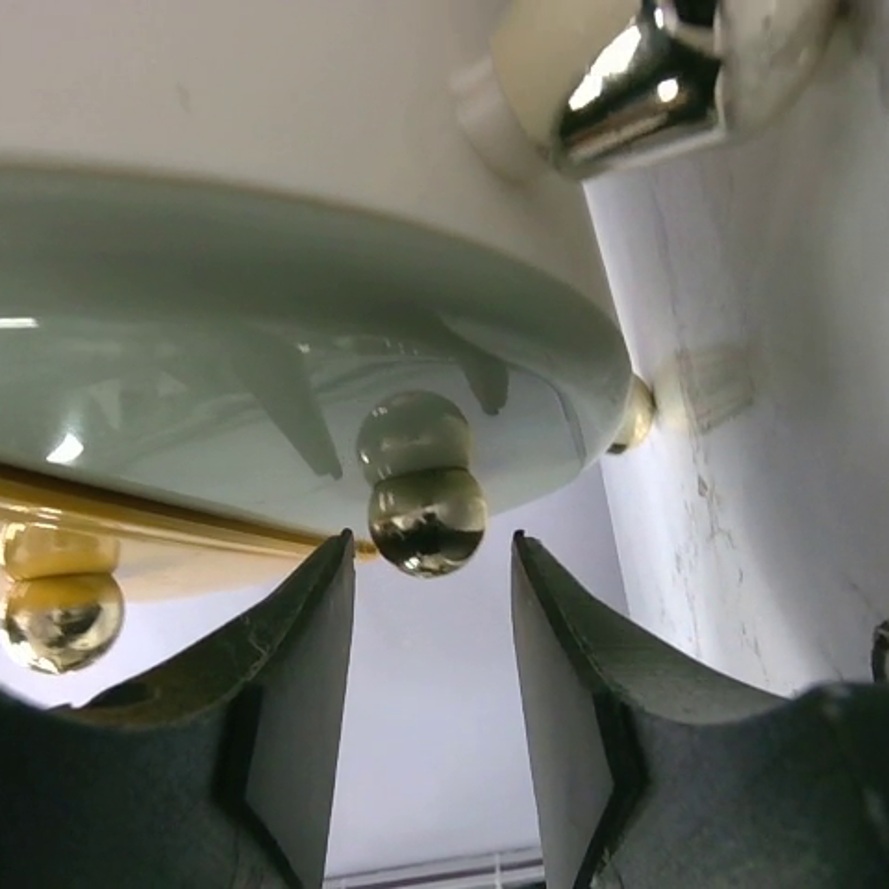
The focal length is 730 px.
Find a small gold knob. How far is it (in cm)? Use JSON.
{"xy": [58, 621], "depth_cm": 14.5}
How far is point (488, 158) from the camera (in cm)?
7.5
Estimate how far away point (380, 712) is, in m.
0.668
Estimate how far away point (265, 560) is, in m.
0.171
